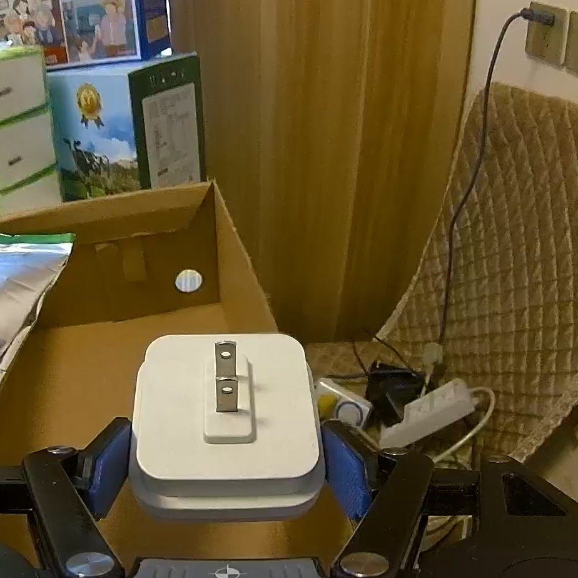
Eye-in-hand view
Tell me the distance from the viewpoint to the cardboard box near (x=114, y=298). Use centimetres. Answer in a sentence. From where the picture was taken, the cardboard box near (x=114, y=298) is about 42.9 cm away.
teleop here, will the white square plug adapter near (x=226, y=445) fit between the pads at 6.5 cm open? yes
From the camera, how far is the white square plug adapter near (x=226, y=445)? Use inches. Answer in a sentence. Relative to the camera, the white square plug adapter near (x=226, y=445) sits at a depth of 4.7 in.
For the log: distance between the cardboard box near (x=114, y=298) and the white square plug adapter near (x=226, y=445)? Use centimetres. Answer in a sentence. The vector from the cardboard box near (x=114, y=298) to the white square plug adapter near (x=226, y=445) has a length of 33.0 cm.
